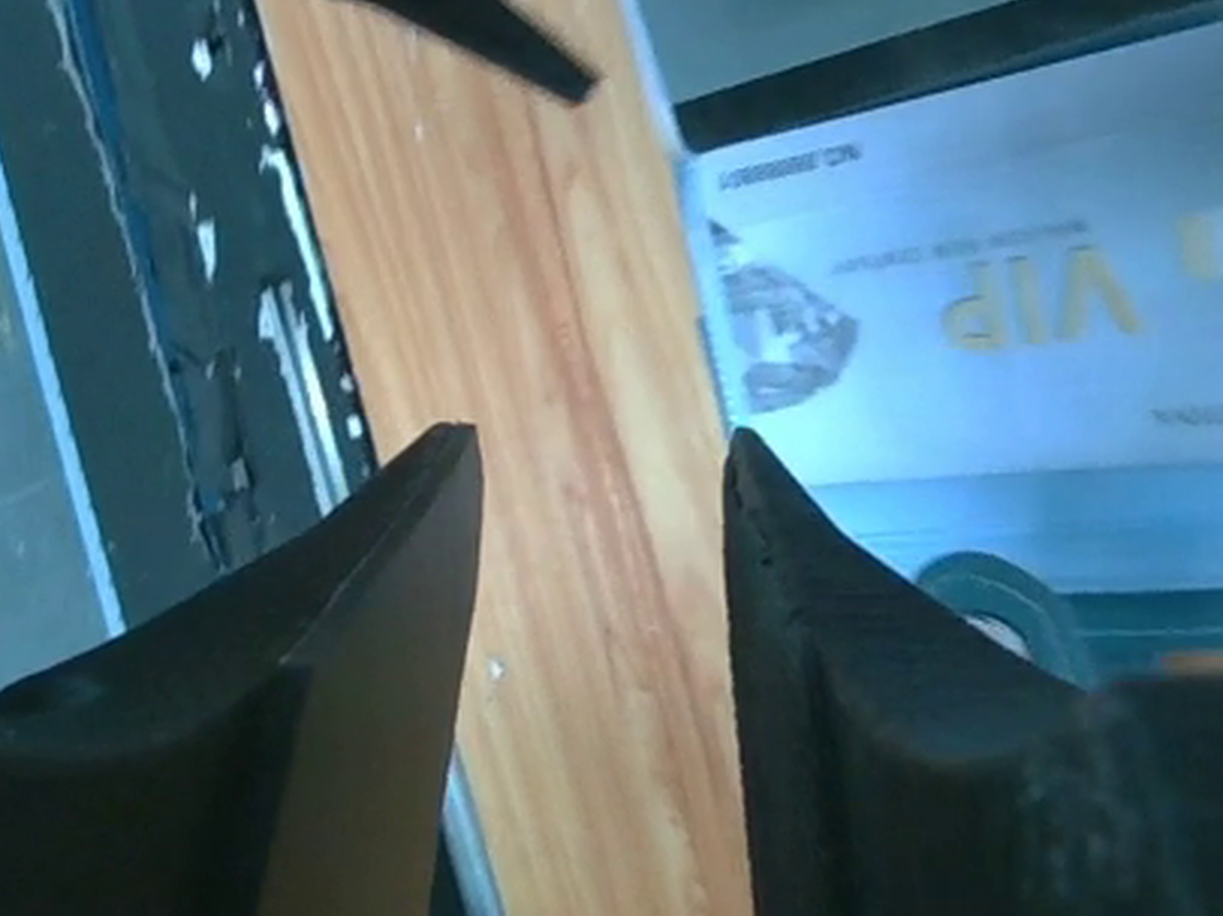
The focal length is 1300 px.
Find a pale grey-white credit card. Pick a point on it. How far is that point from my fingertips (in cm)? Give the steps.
Where the fingertips would meet: at (590, 459), depth: about 14.9 cm
Pale grey-white credit card: at (1031, 272), depth: about 17.5 cm
Ahead = object depth - fingertip depth = 17.5 - 14.9 = 2.6 cm
Right of the fingertips: about 5.9 cm
Down from the fingertips: about -2.2 cm
Total distance = sqrt(ahead^2 + right^2 + down^2) = sqrt(2.6^2 + 5.9^2 + (-2.2)^2) = 6.8 cm
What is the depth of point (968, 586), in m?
0.19
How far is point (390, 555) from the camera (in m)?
0.10
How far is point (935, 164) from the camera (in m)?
0.18
